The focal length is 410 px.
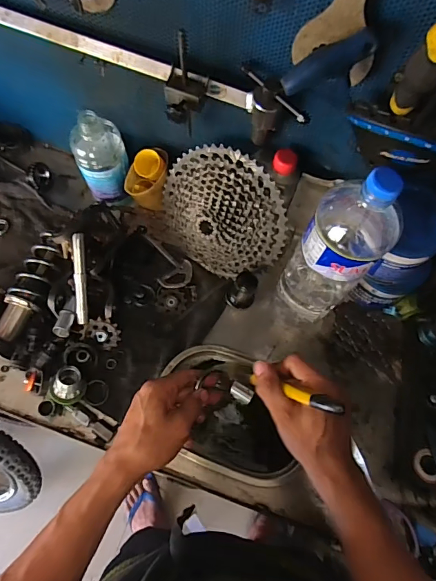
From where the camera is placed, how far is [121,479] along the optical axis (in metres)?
0.384

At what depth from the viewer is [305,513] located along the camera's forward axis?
1.753ft

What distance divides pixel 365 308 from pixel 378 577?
371mm

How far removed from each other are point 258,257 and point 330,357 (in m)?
0.188

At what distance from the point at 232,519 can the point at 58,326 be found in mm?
1017

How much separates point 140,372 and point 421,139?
0.449 metres

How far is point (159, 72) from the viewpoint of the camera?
18.58 inches

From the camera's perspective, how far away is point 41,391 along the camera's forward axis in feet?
1.801

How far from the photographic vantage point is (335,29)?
376 millimetres

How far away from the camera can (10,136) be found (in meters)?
0.716

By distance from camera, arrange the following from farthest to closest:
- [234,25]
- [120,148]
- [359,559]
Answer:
[120,148], [234,25], [359,559]

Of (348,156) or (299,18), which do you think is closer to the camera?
(299,18)

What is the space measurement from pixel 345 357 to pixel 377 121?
343 mm

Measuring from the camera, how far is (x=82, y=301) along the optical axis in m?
0.579

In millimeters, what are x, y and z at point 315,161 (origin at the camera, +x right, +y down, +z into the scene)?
(132, -174, 552)

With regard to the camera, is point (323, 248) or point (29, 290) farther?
point (29, 290)

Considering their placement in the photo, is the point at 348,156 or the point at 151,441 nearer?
the point at 151,441

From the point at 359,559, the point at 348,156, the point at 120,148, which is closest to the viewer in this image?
the point at 359,559

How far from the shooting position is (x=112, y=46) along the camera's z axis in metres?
0.467

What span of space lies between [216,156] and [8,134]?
0.412 meters

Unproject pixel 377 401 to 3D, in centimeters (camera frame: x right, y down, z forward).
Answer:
(22.9, 15.9, 58.9)

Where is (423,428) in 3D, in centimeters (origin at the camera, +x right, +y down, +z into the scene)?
(27.1, 18.2, 53.9)

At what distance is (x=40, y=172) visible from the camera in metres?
0.689
